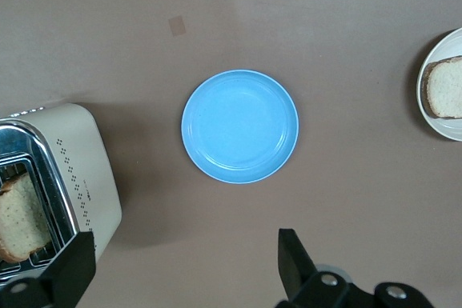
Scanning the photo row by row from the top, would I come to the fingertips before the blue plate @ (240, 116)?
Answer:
no
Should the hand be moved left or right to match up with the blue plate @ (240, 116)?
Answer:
right
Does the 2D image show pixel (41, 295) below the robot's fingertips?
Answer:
yes
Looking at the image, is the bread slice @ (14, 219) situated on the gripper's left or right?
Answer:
left
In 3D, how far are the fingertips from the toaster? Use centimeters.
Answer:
29.7 cm
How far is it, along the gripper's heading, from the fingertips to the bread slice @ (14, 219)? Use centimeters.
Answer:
19.9 cm
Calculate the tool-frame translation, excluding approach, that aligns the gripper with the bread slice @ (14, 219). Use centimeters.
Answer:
22.3 cm to the left / 7.6 cm down
